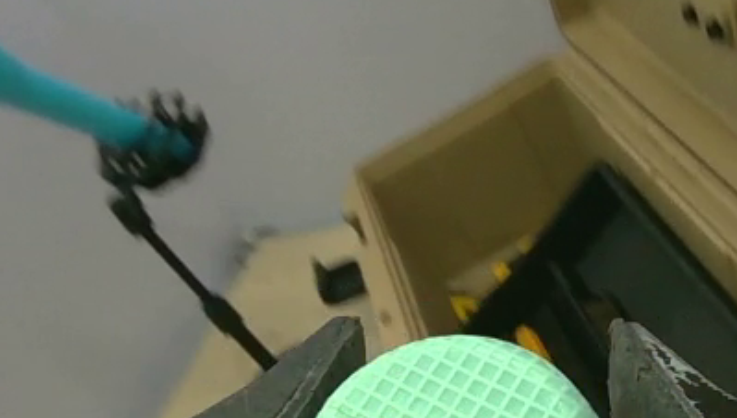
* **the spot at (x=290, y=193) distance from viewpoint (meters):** 1.087
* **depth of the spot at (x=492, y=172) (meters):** 0.783
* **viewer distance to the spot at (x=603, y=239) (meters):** 0.677
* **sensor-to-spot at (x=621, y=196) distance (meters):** 0.617
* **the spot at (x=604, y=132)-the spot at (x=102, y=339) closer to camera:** spot at (x=604, y=132)
